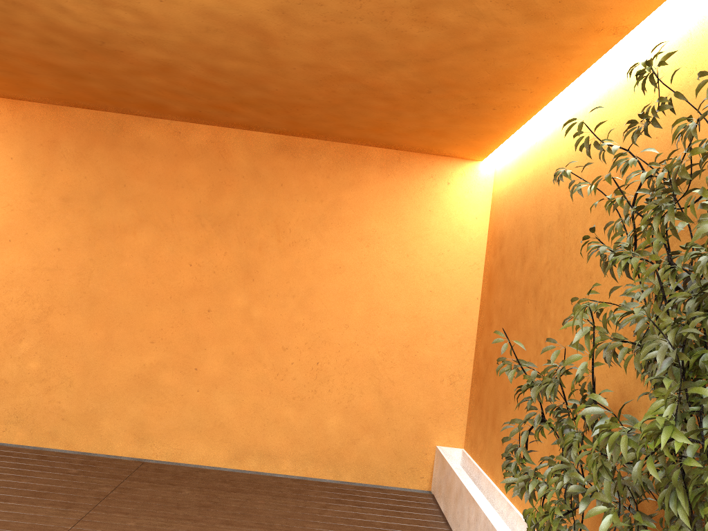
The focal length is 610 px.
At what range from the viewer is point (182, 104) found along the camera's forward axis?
4.95 m

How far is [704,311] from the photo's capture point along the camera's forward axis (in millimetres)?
1787

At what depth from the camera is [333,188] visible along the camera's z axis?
554 cm

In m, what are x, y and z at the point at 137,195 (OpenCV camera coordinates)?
(-1.93, -0.63, 5.47)

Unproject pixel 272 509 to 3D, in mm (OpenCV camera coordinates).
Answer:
(-598, 1783, 4473)

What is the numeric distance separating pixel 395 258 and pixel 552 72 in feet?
8.05

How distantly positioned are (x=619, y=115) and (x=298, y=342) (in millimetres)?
3307

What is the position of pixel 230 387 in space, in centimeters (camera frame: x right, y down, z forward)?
(-109, 108, 542)

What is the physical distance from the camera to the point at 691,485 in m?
1.56

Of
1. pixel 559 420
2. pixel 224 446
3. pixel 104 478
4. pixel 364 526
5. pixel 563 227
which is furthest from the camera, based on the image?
pixel 224 446

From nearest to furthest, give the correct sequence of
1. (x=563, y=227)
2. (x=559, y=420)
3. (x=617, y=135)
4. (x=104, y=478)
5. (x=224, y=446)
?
(x=559, y=420) → (x=617, y=135) → (x=563, y=227) → (x=104, y=478) → (x=224, y=446)

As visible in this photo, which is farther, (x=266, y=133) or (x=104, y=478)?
(x=266, y=133)

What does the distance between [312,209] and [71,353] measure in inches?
97.2

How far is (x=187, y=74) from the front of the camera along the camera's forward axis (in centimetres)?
422

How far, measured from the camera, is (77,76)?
4568mm

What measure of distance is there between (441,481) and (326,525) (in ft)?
3.94

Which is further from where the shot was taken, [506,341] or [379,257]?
[379,257]

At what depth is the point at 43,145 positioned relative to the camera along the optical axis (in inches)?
215

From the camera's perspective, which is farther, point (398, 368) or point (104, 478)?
point (398, 368)

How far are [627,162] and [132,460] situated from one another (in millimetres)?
4561

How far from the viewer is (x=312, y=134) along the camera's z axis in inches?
213

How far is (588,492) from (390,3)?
223cm

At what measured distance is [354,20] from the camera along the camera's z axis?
3.09 metres
